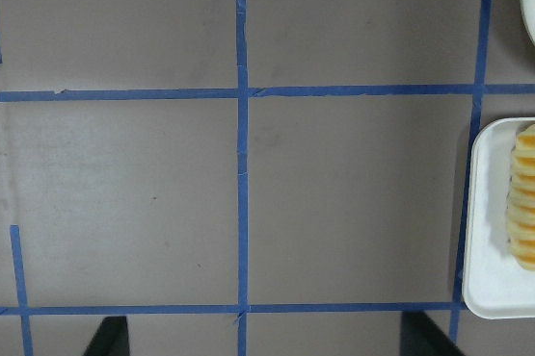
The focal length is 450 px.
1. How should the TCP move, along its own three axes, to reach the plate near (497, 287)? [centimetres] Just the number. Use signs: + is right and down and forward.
29, 11, 32
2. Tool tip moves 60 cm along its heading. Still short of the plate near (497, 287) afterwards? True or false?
false
